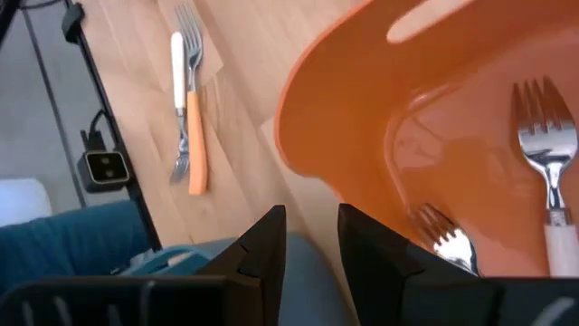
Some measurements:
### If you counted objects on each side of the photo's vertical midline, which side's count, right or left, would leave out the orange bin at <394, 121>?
left

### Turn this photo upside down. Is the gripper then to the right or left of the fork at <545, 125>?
right

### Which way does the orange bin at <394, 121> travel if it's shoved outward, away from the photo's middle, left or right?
right

